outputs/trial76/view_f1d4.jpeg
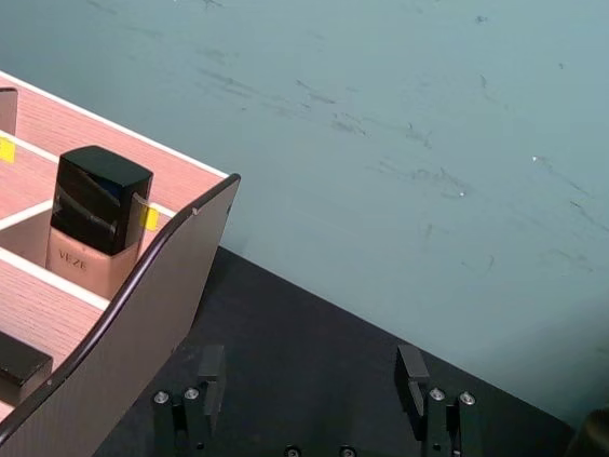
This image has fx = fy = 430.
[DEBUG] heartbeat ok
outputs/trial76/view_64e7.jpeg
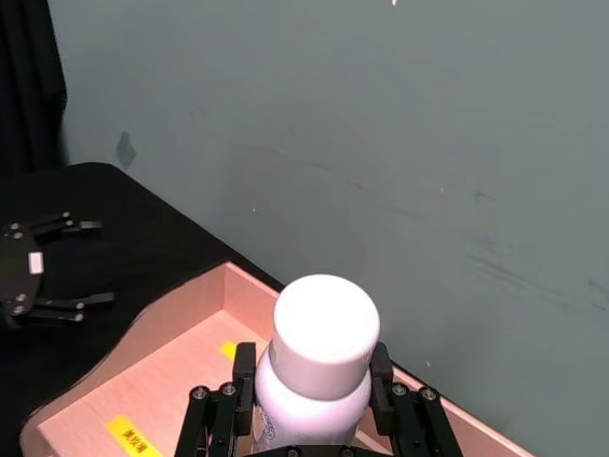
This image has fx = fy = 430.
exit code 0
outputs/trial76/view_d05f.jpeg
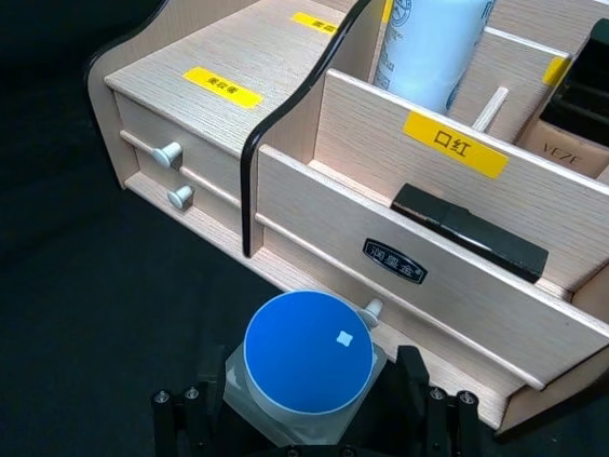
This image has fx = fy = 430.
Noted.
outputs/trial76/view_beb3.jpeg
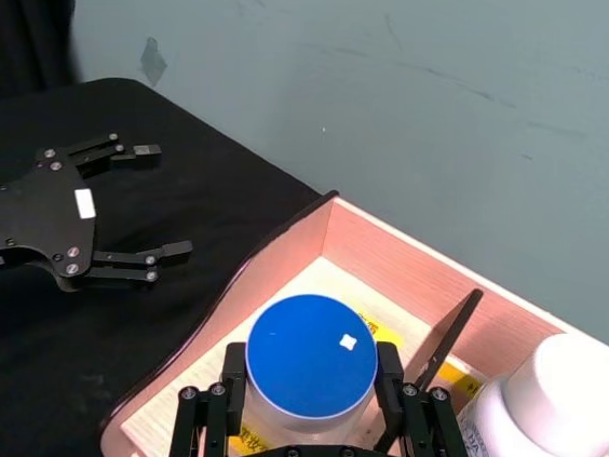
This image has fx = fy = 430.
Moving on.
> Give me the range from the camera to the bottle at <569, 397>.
Around 13.4 cm
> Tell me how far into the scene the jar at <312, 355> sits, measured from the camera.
Around 15.9 cm
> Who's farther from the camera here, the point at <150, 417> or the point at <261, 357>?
The point at <150, 417>
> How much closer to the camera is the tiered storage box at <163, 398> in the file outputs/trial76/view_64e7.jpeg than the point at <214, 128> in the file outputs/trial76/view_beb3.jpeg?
30.3 cm
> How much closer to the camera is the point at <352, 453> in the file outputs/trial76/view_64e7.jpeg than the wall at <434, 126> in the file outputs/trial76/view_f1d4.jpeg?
26.3 cm
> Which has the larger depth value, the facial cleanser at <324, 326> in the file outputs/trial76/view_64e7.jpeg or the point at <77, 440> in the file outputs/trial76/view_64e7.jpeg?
The point at <77, 440> in the file outputs/trial76/view_64e7.jpeg
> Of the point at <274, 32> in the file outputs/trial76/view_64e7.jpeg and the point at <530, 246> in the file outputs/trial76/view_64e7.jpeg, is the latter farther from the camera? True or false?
False
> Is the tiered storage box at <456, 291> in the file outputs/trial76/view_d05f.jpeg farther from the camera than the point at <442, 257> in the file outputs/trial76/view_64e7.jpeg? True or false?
False
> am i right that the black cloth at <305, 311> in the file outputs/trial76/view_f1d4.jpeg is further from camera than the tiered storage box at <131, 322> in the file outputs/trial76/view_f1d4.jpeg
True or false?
True
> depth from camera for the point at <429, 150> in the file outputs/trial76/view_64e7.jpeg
Around 39.9 cm
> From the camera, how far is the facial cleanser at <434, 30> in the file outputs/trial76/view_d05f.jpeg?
Around 18.6 cm
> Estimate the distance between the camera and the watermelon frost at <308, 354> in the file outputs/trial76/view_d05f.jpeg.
Around 17.3 cm
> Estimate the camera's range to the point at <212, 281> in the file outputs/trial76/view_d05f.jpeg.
Around 25.1 cm
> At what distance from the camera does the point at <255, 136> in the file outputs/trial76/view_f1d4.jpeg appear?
Around 41.5 cm
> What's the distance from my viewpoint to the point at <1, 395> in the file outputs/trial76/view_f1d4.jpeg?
Around 17.8 cm
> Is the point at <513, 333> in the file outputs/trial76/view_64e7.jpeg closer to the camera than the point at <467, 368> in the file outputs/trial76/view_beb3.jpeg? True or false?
False
